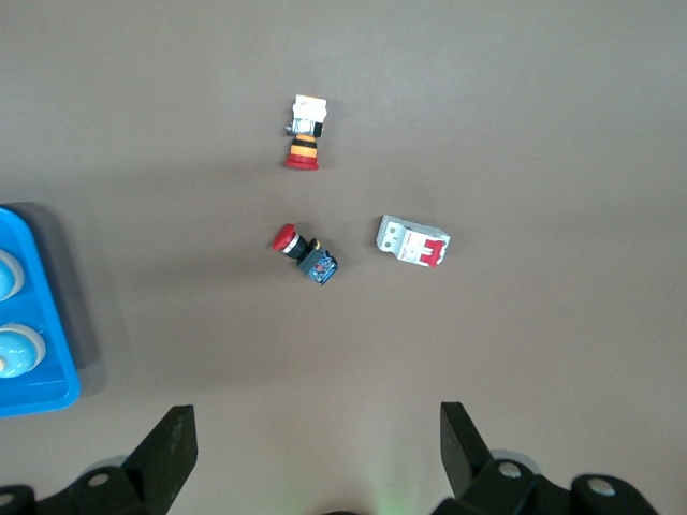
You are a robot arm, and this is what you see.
Wrist camera up/down from the gripper axis toward the white breaker at x=419, y=244 = up
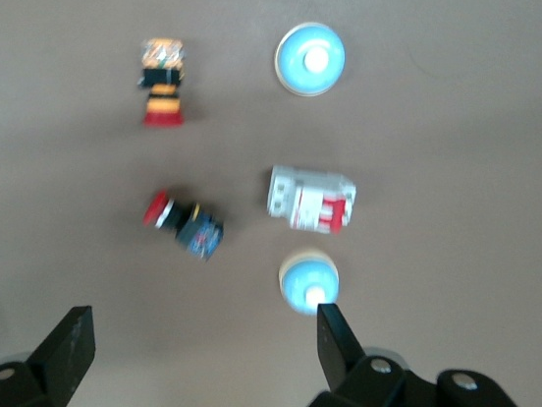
Wrist camera up/down from the gripper axis toward the white breaker at x=313, y=200 = up
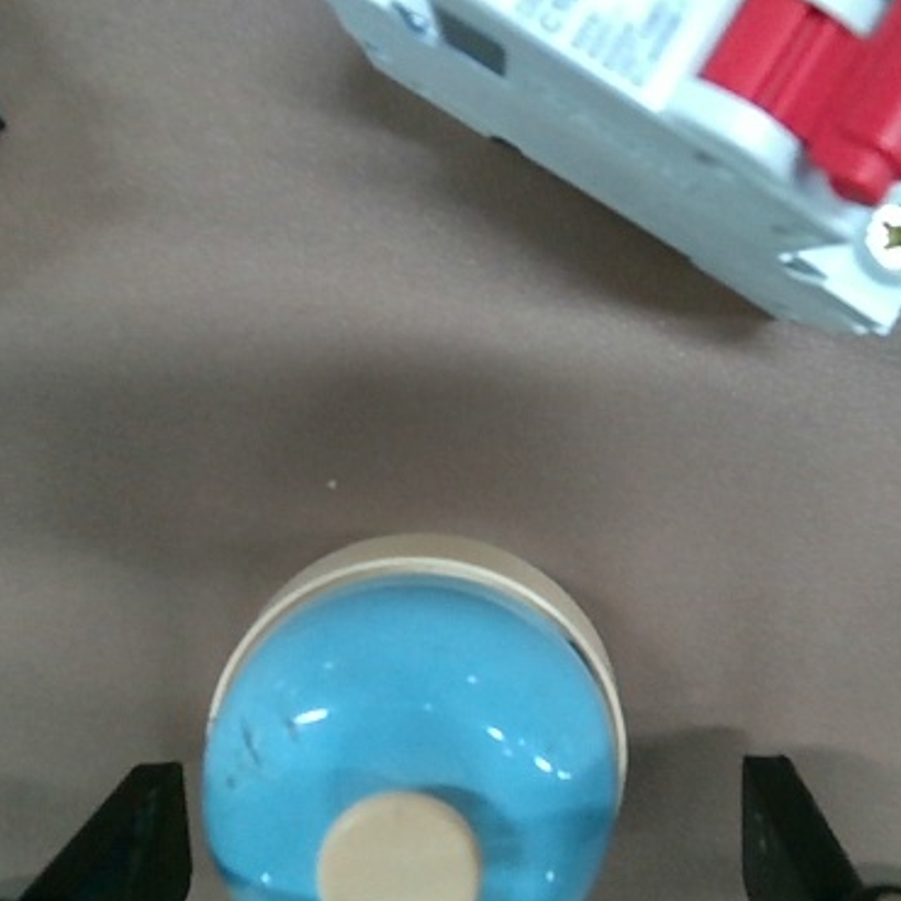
Wrist camera up/down from the gripper axis toward the white breaker at x=561, y=40 = up
